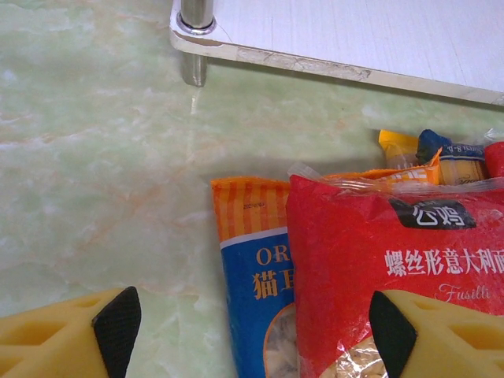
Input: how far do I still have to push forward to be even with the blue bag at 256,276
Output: 0.074 meters
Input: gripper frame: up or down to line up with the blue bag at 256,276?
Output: down
